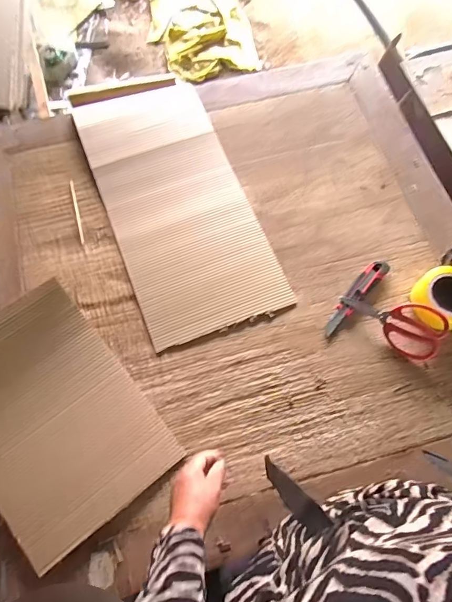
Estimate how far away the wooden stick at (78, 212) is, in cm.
83.3
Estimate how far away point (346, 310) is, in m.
0.754
